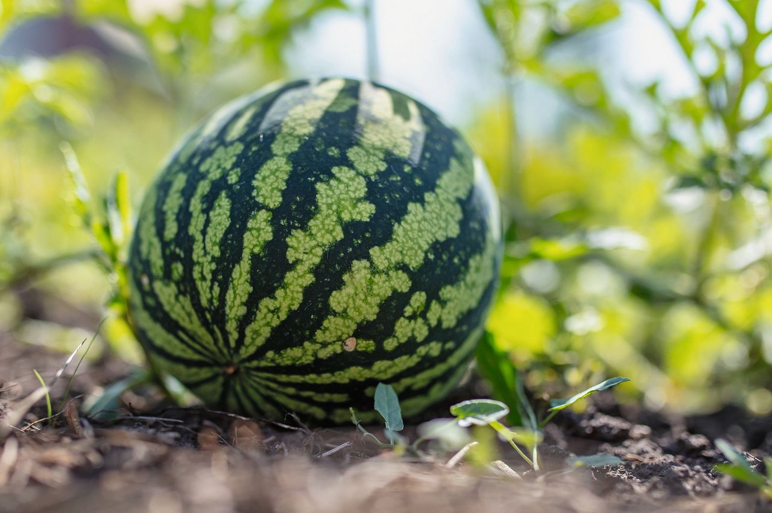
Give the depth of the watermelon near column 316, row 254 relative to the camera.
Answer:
46.9 cm
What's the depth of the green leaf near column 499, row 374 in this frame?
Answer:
56.7 cm
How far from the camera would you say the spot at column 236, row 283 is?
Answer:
47.5 cm
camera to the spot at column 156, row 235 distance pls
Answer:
51.2 cm
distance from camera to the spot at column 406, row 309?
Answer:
48.4 cm
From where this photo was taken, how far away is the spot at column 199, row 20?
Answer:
80.4 cm
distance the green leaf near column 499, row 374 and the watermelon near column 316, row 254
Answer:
17.2 cm
